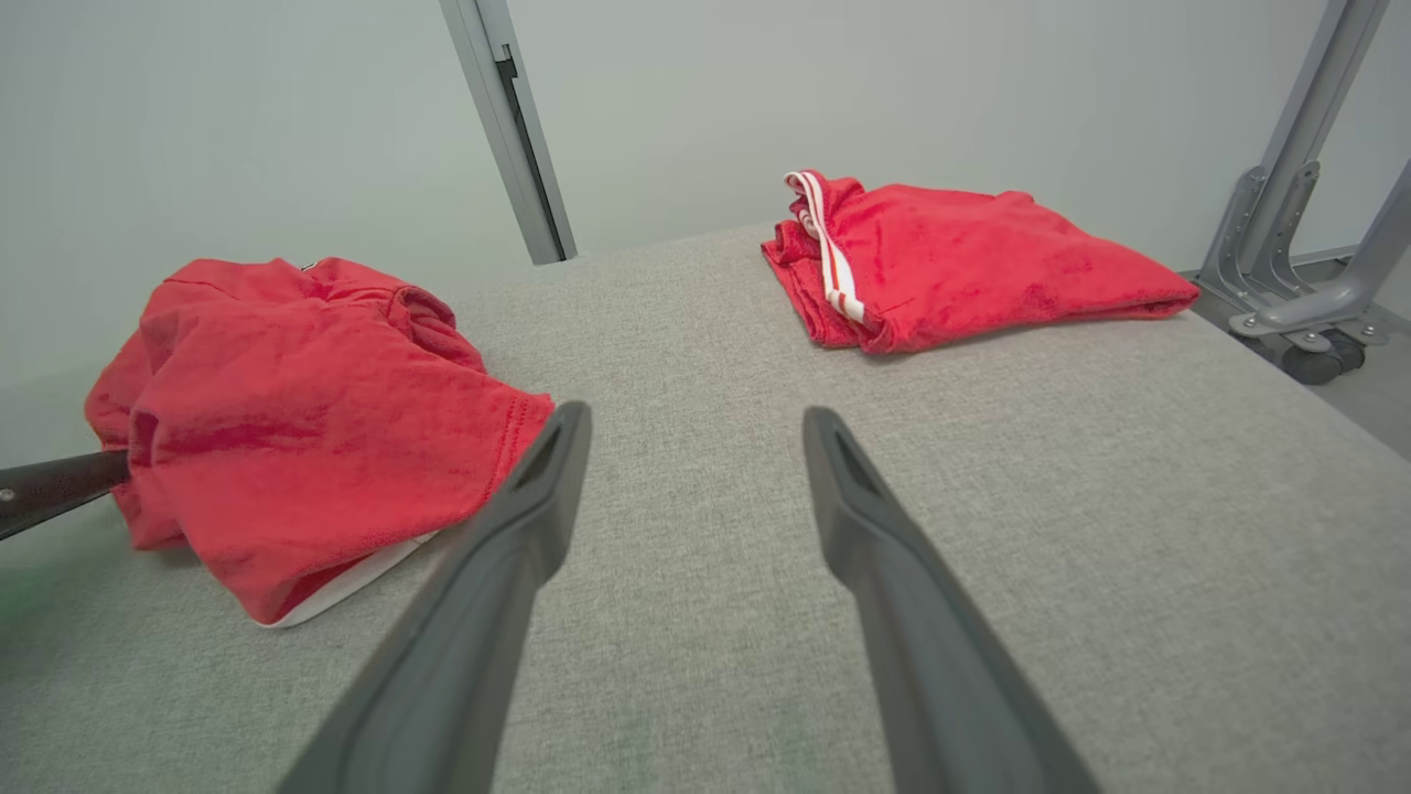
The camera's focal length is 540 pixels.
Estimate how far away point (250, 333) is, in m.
0.20
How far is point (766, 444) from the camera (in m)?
0.24
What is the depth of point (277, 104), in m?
0.57
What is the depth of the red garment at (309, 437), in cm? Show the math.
True size ~ 14.6 cm
Edges: (139, 329), (448, 525)
Size in pixels = sqrt((448 - 139)**2 + (525 - 329)**2) = 366 px
Distance from the camera = focal length * true size / size in pixels = 540 * 14.6 / 366 = 21.5 cm
